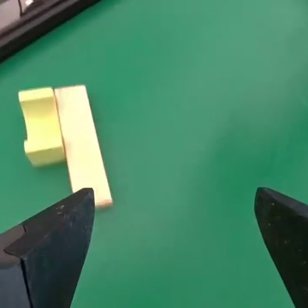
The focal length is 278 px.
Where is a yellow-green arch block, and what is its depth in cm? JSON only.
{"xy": [39, 127], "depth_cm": 24.2}
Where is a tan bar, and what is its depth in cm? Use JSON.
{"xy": [81, 143], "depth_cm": 24.3}
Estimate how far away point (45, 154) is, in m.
0.231
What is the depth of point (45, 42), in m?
0.305
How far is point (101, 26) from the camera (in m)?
0.326
